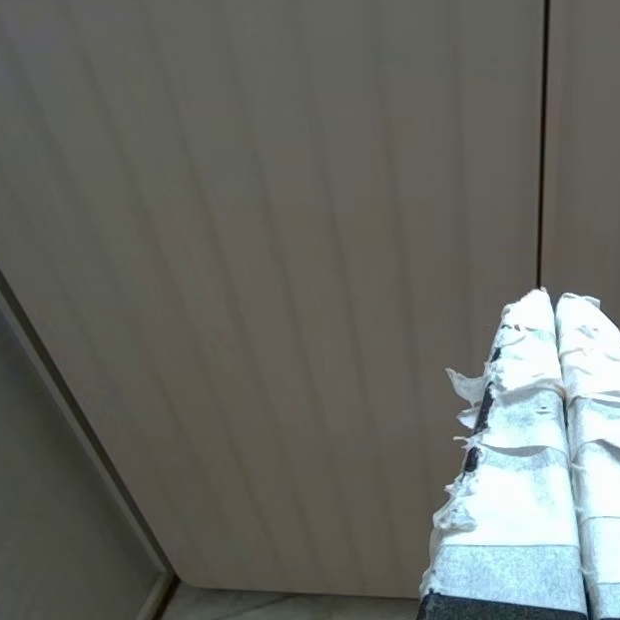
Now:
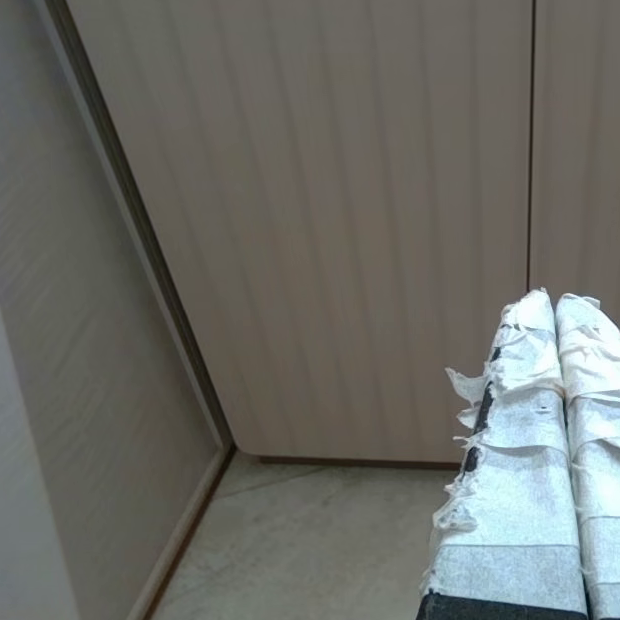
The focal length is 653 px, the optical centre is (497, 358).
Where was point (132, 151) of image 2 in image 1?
[2, 260]
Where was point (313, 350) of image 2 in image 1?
[264, 485]
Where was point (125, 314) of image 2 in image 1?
[17, 452]
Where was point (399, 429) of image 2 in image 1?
[376, 566]
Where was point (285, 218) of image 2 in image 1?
[214, 340]
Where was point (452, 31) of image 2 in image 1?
[429, 112]
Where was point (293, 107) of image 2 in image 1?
[211, 209]
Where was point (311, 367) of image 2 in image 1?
[264, 501]
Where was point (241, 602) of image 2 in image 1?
out of view
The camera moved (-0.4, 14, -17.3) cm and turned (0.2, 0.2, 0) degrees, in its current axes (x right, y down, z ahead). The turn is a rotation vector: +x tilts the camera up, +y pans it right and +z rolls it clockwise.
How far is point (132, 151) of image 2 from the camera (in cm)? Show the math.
Same point in image 1: (2, 260)
Lens distortion: small
With the camera's turn undone = (2, 260) rotated by (-0.2, -0.2, 0) degrees = (-1, 262)
Disparity in x = -1 - 132 = -133 px
Pixels from centre = -1 - 497 = -498 px
Depth = (focal length · move right - pixels from centre · move ahead) / disparity = (653 · (-0.4) - (-498) · (-17.3)) / (-133) = (-261.2 - 8615.4) / (-133) = -8876.6 / (-133) = 66.7 cm
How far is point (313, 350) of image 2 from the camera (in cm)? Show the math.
Same point in image 1: (264, 485)
Lens distortion: small
With the camera's turn undone = (264, 485) rotated by (-0.2, -0.2, 0) degrees = (261, 488)
Disparity in y = 488 - 350 = 138 px
Pixels from centre = 488 - 358 = 130 px
Depth = (focal length · move down - pixels from centre · move ahead) / disparity = (653 · 14 - 130 · (-17.3)) / 138 = (9142 - (-2249)) / 138 = 11391 / 138 = 82.5 cm
